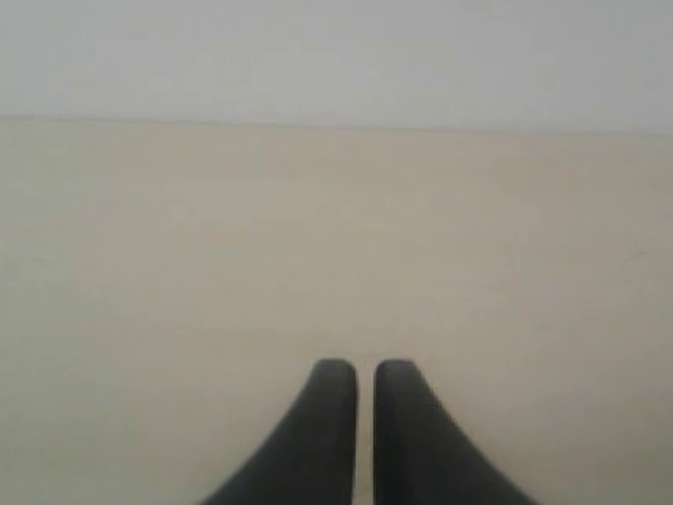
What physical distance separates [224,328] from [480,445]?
0.164m

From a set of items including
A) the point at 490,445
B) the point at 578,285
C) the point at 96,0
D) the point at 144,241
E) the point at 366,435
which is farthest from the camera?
the point at 96,0

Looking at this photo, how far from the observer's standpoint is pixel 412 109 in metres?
0.679

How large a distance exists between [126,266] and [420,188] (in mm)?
224

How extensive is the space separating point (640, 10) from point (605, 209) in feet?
0.567

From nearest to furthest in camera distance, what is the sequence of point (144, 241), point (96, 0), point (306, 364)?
point (306, 364), point (144, 241), point (96, 0)

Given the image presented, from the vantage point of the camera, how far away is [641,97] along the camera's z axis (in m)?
0.652

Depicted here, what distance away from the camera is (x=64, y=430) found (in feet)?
1.290

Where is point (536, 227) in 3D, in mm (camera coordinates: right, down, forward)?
(140, -18, 543)

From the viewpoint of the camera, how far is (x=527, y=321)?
0.452 meters

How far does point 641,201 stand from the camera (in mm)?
571

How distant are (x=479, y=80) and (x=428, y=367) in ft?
1.058

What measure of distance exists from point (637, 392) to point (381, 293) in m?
0.157

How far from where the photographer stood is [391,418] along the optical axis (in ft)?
0.309

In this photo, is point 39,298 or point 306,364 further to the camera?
point 39,298

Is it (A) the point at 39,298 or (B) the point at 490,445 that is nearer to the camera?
(B) the point at 490,445

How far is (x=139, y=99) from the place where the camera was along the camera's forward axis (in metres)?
0.700

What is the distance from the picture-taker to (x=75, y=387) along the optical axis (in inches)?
16.52

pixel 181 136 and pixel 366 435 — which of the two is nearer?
pixel 366 435

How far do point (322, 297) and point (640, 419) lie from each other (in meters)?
0.192

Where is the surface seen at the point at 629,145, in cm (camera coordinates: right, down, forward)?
(24.9, -9.1, 65.6)

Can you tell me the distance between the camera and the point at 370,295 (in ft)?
1.571

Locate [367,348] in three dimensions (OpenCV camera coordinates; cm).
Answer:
(1.7, 5.3, 43.6)
